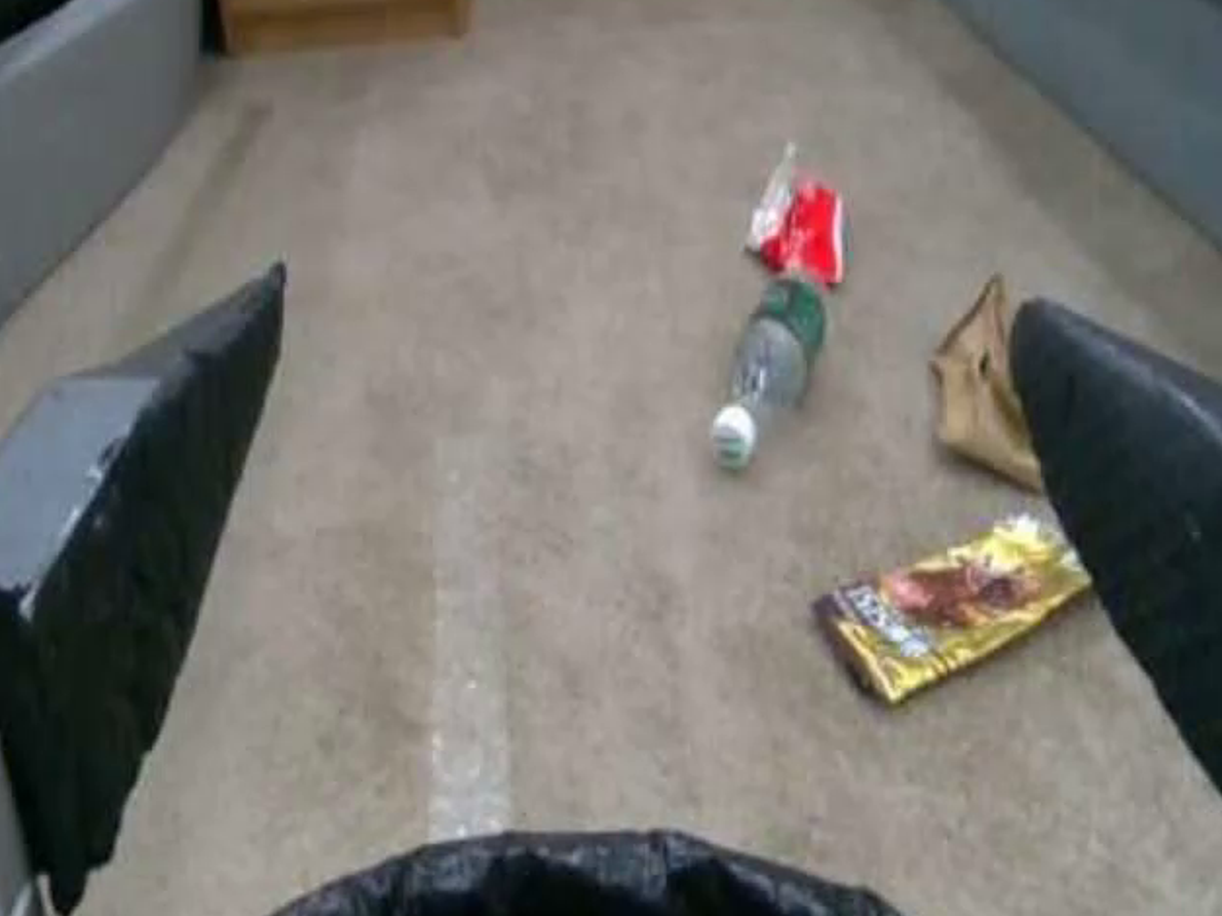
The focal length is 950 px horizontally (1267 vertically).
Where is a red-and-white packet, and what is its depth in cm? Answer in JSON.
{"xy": [798, 229], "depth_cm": 97.6}
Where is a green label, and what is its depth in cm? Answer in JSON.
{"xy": [790, 297], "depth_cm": 78.3}
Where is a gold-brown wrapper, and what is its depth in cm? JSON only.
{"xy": [907, 628], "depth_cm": 59.6}
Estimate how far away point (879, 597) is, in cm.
61.6
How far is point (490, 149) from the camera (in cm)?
122.3
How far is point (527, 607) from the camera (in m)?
0.641
